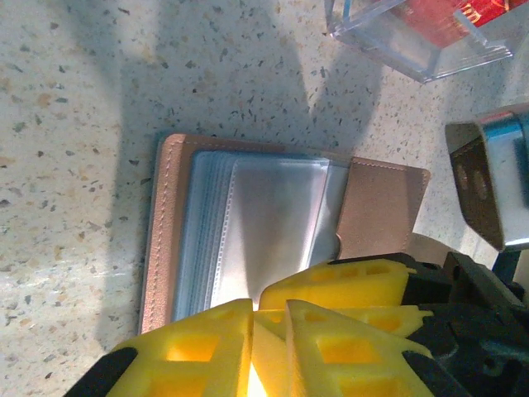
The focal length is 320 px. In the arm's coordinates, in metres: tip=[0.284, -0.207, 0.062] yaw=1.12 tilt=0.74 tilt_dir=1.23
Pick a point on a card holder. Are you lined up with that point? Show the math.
Card holder: at (380, 208)
Spot straight below the gripper: (199, 260)
Error right in the picture ≈ 0.113 m
Error up in the picture ≈ -0.010 m (measured in the arm's xy plane; from this camera angle, the point appears above the landing spot)
Picture right, in the arm's axes = (cos(yaw), sin(yaw)) = (cos(1.12), sin(1.12)) = (0.436, 0.900)
Picture up, in the arm's axes = (-sin(yaw), cos(yaw)) = (-0.900, 0.436)
Move = error right × picture right + error up × picture up = 0.113 × (0.436, 0.900) + (-0.010) × (-0.900, 0.436) = (0.058, 0.097) m
New position = tip + move = (0.284, -0.207) + (0.058, 0.097) = (0.342, -0.110) m
Length of the move = √(0.058² + 0.097²) = 0.113 m
Lined up (within 0.02 m)? 0.113 ≥ 0.02, so no
